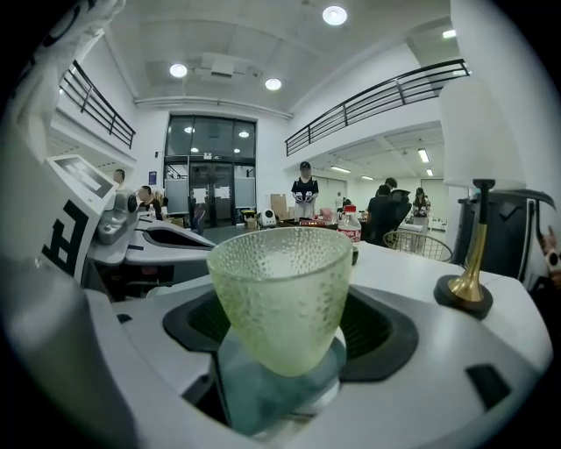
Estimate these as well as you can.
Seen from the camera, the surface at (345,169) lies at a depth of 5167 millimetres.
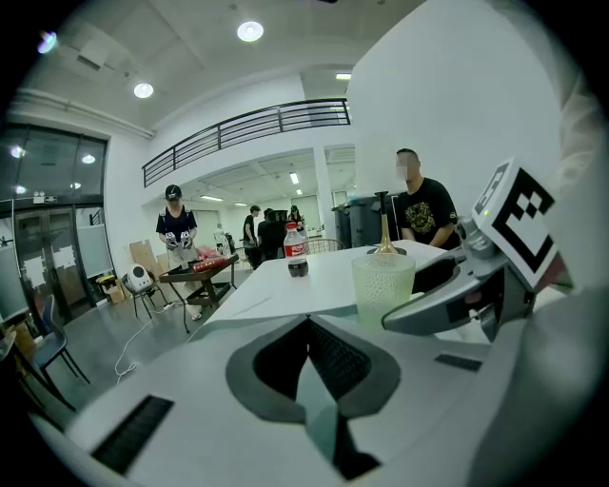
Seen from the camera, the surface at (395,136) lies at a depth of 1504 millimetres.
